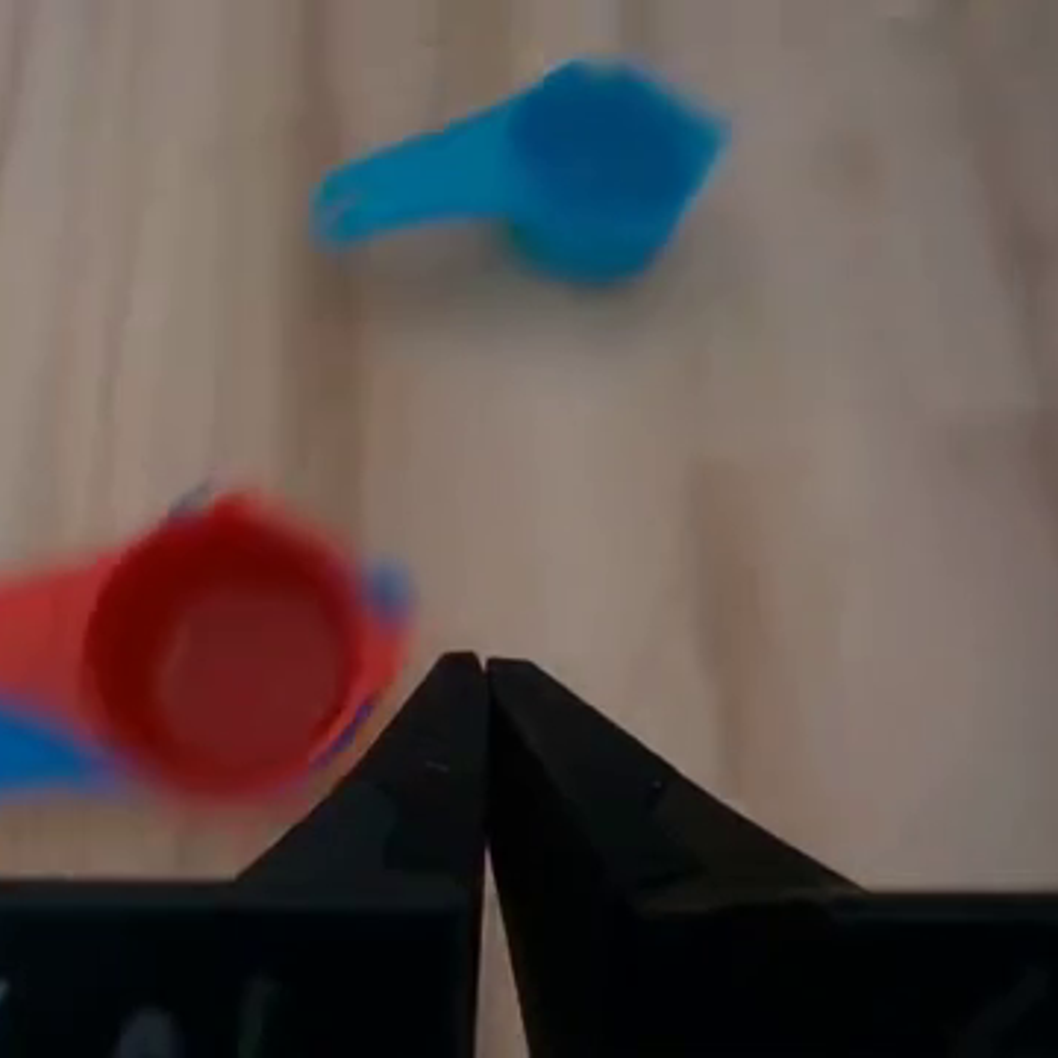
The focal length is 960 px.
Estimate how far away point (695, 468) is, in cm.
33.2
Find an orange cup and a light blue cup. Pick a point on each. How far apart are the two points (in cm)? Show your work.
Orange cup: pixel (204, 648), depth ≈ 26.6 cm
Light blue cup: pixel (574, 163), depth ≈ 33.5 cm
Gap across the image ≈ 20.0 cm
Depth gap = 33.5 - 26.6 = 6.9 cm
Total distance = √(gap across the image² + depth gap²) = √(20.0² + 6.9²) = 21.2 cm
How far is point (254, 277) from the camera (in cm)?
35.6
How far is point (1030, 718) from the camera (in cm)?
30.4
